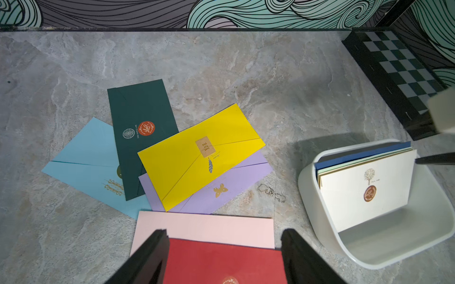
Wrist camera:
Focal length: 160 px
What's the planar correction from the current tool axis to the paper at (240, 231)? Right 2.7 cm, down 15.1 cm.
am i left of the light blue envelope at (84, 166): No.
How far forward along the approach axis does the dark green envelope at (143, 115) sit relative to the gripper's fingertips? 24.1 cm.
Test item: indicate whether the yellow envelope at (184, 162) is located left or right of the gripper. Left.
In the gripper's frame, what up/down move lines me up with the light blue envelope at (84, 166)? Down 6.6 cm.
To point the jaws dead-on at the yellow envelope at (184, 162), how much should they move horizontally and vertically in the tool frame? Left 7.4 cm, down 7.1 cm.
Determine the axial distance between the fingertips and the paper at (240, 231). 11.2 cm.
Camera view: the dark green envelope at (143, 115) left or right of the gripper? Left.
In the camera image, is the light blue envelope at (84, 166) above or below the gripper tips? Above.
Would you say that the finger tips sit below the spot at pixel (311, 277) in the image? No.
